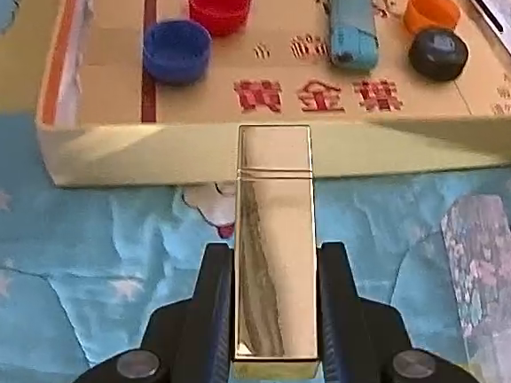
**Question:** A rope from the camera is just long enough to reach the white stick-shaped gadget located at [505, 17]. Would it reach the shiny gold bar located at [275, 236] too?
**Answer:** yes

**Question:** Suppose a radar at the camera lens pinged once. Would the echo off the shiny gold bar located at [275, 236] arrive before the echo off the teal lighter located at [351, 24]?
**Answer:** yes

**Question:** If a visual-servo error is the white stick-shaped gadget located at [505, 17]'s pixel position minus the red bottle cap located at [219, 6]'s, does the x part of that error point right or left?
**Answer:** right

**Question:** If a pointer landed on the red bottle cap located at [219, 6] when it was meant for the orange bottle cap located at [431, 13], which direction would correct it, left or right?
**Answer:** right

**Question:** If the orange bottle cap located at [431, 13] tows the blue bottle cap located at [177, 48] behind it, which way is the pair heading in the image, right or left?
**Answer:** right

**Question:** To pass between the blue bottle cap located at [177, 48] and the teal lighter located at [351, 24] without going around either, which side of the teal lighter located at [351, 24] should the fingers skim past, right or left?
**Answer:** left

